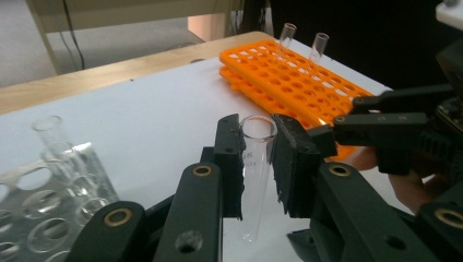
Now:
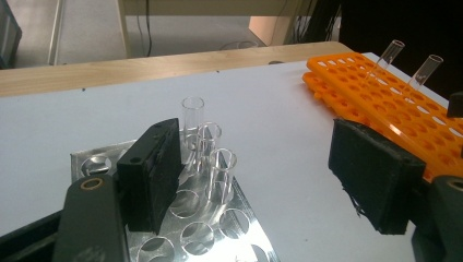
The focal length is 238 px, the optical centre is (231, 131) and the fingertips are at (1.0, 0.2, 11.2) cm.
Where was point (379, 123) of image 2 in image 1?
[289, 106]
